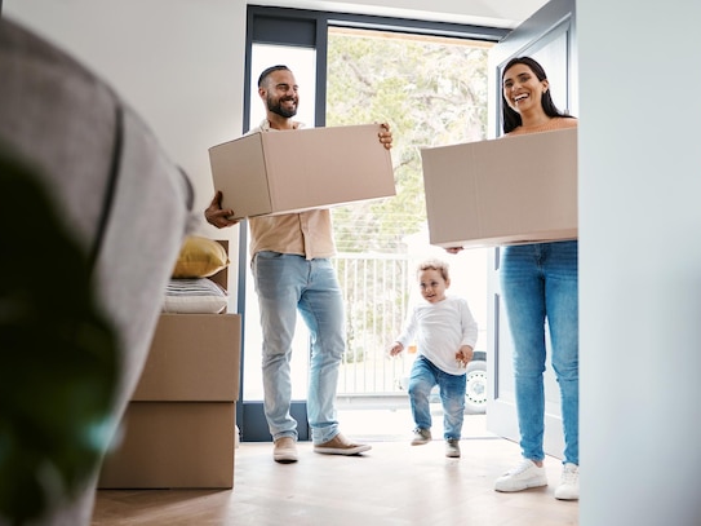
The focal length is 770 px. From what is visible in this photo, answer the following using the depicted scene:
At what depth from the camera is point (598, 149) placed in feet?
4.20

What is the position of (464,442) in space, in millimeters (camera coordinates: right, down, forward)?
(475, 751, 3205)

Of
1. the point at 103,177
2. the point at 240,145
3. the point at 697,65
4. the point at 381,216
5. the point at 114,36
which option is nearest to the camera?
the point at 103,177

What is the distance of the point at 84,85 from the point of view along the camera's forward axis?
0.43 m

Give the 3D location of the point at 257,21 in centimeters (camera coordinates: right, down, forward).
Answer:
(-40, -104, 332)

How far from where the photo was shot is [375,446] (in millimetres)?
3080

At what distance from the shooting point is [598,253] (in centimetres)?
128

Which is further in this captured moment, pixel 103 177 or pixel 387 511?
pixel 387 511

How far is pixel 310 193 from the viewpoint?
240 cm

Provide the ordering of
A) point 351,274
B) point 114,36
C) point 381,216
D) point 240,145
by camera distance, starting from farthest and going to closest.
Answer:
point 381,216
point 351,274
point 114,36
point 240,145

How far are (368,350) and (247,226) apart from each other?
2330 mm

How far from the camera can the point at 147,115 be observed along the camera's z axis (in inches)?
121

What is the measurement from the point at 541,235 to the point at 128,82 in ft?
6.27

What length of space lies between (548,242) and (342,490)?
927mm

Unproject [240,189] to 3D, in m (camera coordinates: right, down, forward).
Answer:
(-0.35, -0.23, 2.45)

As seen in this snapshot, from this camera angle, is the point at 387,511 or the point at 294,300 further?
the point at 294,300

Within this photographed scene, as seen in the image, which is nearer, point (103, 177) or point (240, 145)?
point (103, 177)

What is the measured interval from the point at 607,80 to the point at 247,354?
2.32 metres

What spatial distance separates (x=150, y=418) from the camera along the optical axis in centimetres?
222

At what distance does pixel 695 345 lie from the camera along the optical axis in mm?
1032

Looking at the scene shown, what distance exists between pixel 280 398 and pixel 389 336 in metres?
2.69

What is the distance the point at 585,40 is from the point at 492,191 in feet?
2.05

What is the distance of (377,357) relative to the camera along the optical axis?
5261 millimetres
